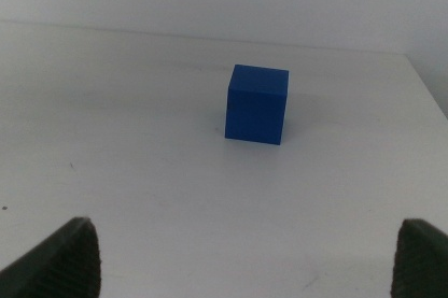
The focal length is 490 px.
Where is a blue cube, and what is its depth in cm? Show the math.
Position in the image: (259, 84)
Edges: (251, 140), (260, 68)
Span in pixels = √((260 - 251)² + (140 - 68)²) = 73 px
Actual span ≈ 6.8 cm
Depth = focal length × actual span / span in pixels = 490 × 6.8 / 73 = 45.6 cm
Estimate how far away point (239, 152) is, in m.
0.426
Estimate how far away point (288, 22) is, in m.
0.638
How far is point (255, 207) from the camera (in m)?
0.363
